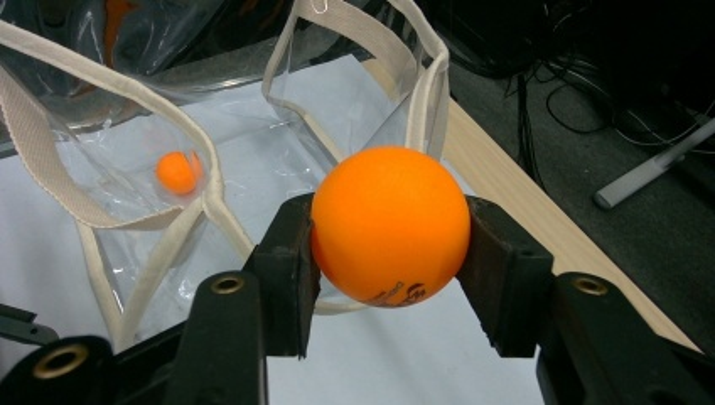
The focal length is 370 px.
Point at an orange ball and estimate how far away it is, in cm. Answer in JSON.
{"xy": [179, 172], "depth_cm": 33.6}
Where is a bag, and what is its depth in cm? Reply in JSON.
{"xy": [351, 93], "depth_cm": 46.2}
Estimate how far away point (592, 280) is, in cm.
6.8
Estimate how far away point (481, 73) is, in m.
1.538
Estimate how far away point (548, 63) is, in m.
1.634
